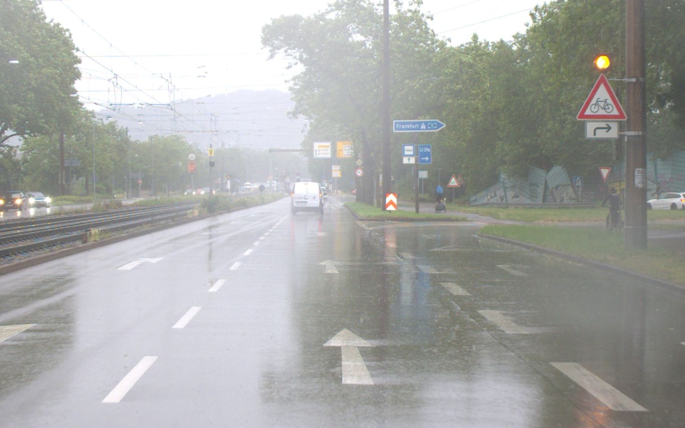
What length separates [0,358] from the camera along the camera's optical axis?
14522mm

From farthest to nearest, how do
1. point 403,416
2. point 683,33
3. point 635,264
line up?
point 403,416
point 683,33
point 635,264

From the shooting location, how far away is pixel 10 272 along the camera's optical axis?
1014 inches

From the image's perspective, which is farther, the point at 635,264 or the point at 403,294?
the point at 403,294

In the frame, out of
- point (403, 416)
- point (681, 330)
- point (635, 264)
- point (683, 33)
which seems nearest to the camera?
point (635, 264)

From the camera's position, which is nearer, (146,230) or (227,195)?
(146,230)

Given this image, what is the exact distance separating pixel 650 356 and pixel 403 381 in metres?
41.4

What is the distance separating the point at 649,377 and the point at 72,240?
1319 cm

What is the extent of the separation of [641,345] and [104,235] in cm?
1269

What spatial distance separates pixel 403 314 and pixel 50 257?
4859cm

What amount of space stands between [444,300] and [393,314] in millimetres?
2584

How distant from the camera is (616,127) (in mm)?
36476

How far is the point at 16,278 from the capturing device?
25.4 meters

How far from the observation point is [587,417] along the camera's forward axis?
3659cm

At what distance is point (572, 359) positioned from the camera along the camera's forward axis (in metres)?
36.9

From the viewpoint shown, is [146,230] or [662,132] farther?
[146,230]

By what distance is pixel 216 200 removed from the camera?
79493 mm

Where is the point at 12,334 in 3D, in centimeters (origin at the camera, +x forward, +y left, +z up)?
(1655, 338, -123)

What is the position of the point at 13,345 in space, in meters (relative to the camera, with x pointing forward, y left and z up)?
(15.74, 3.21, -1.28)

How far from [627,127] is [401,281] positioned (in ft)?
126

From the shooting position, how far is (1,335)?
16.5 m

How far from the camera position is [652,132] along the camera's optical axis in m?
36.3

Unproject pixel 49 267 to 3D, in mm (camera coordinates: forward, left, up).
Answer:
(28464, 5165, -934)
